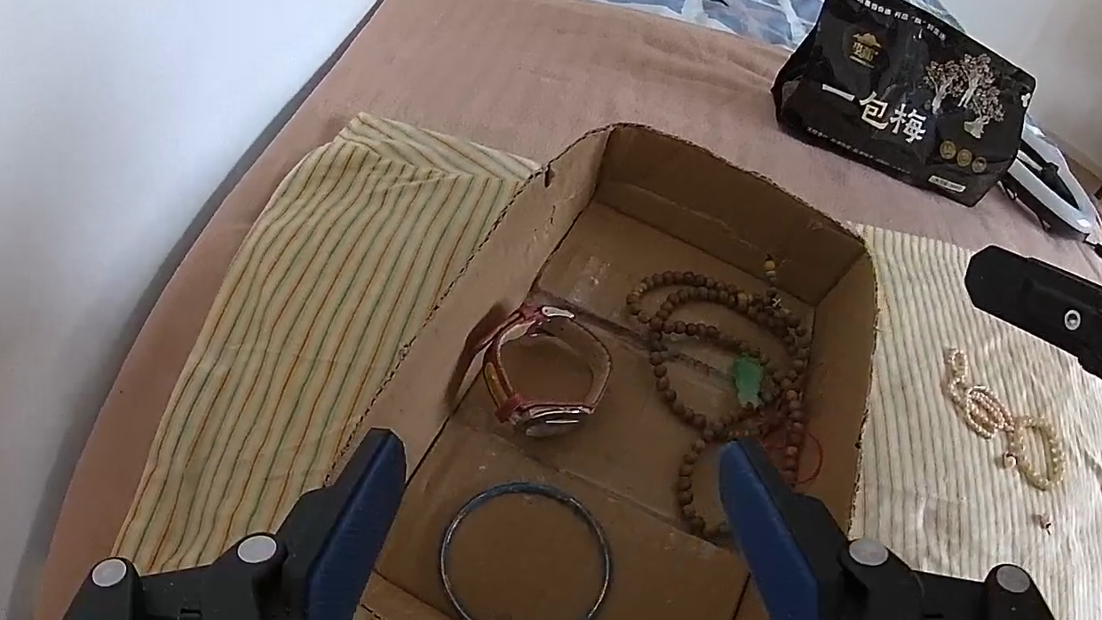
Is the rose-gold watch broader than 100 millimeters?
No.

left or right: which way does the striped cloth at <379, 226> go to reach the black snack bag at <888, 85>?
right

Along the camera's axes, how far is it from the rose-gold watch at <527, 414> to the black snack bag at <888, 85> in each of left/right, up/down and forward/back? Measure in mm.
288 to the right, 226 up and 144 forward

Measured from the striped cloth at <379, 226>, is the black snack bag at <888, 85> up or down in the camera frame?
up

